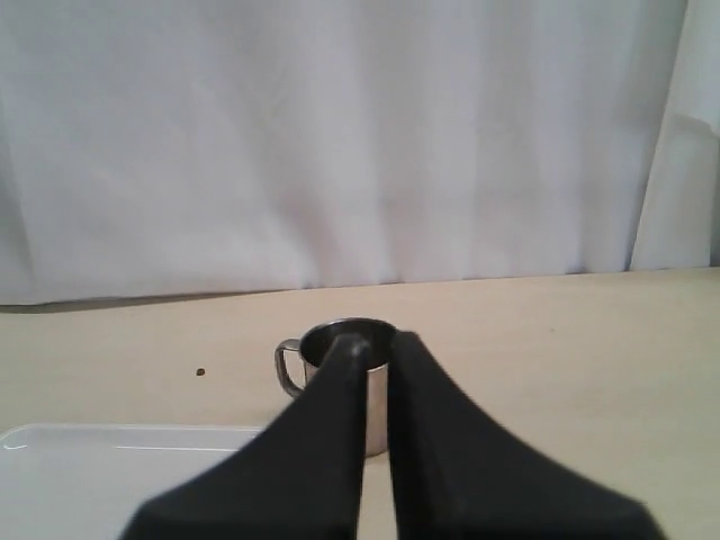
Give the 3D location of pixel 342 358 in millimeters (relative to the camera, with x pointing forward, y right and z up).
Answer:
(101, -3, -20)

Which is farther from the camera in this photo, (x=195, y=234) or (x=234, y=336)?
(x=195, y=234)

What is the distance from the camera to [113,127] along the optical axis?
632mm

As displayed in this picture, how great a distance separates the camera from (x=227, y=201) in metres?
0.68

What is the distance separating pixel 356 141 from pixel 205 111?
0.17 metres

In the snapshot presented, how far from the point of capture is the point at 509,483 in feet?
0.20

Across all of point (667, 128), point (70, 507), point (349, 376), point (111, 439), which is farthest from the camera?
point (667, 128)

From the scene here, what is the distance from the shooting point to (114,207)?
0.67 m

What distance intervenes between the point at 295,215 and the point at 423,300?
19.2cm

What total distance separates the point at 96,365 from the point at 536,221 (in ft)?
1.77

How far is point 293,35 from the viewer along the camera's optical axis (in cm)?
60.2

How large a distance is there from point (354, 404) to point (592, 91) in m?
0.66

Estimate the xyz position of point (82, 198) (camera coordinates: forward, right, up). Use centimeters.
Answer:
(66.1, -32.7, 5.8)

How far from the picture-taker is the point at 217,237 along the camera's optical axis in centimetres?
69.4

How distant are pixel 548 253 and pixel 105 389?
0.55 m

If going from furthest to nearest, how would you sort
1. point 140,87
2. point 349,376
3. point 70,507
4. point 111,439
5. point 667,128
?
point 667,128 → point 140,87 → point 111,439 → point 70,507 → point 349,376

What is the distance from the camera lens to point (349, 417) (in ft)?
0.26

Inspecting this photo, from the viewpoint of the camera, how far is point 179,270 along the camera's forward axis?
70.6 centimetres

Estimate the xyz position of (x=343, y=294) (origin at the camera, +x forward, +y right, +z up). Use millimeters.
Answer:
(720, -21, -60)

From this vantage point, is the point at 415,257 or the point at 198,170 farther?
the point at 415,257

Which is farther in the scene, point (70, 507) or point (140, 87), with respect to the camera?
point (140, 87)

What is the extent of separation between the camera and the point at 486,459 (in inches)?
2.71

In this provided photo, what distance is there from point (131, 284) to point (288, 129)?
28.4 centimetres
